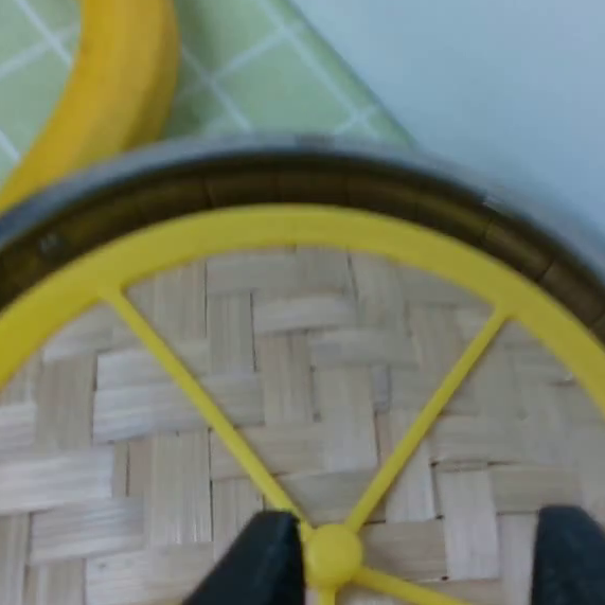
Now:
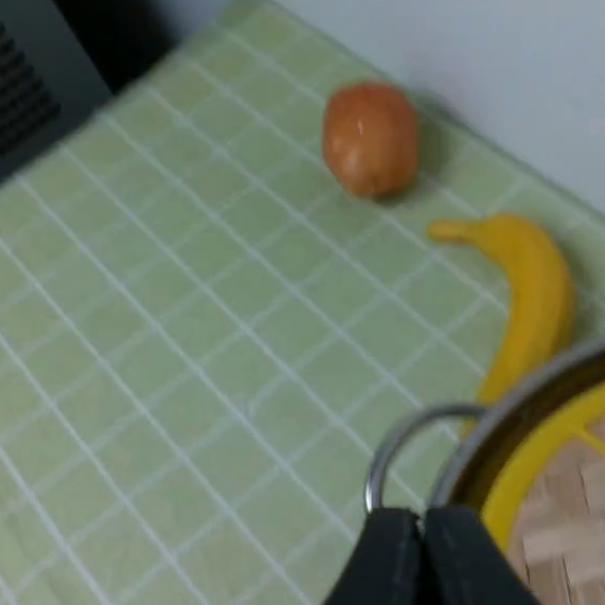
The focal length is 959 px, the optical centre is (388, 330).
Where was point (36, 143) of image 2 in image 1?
out of view
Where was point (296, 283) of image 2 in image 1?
out of view
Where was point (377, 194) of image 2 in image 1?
out of view
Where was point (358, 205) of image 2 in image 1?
out of view
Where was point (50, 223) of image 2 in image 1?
out of view
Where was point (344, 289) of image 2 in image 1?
out of view
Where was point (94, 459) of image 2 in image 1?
out of view
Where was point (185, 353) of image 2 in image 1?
out of view
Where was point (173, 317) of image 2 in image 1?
out of view
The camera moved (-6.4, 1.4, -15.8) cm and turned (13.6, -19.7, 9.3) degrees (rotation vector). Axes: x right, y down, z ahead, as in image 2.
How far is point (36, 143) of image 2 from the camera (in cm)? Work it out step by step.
In image 1: out of view, so can't triangulate
Depth by eye ≈ 113.6 cm
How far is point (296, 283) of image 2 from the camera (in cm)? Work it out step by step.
In image 1: out of view, so can't triangulate
Depth by eye ≈ 63.2 cm
